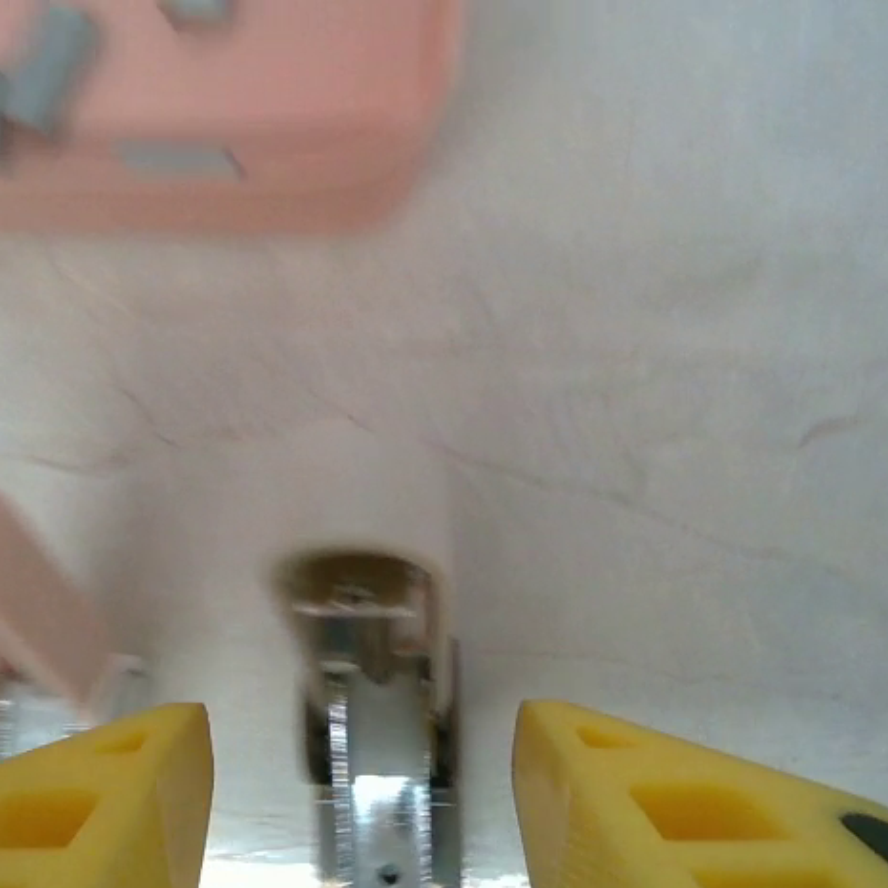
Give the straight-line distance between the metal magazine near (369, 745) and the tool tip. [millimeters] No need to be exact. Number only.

35

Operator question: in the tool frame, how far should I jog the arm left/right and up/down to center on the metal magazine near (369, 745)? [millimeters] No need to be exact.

right 2, down 26

